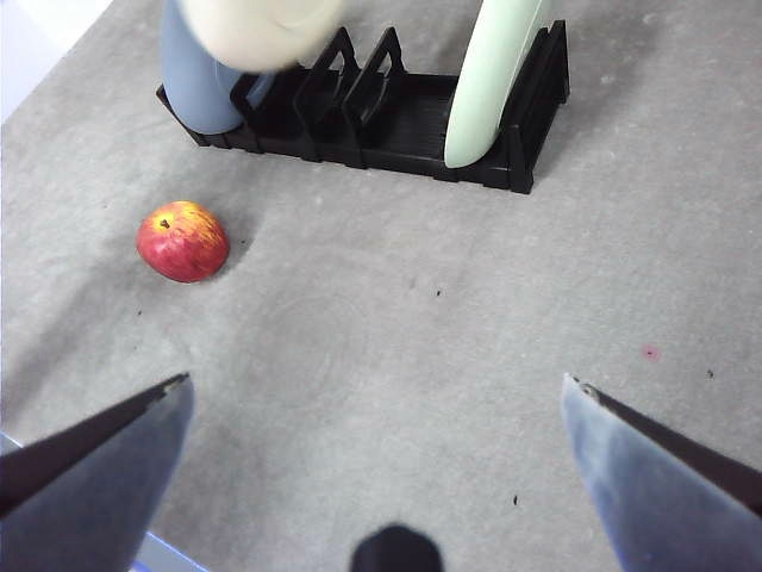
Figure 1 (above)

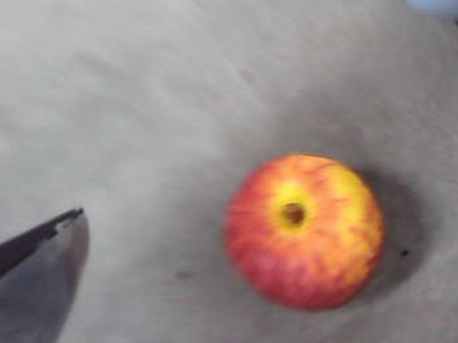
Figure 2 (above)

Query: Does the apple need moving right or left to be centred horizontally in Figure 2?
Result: left
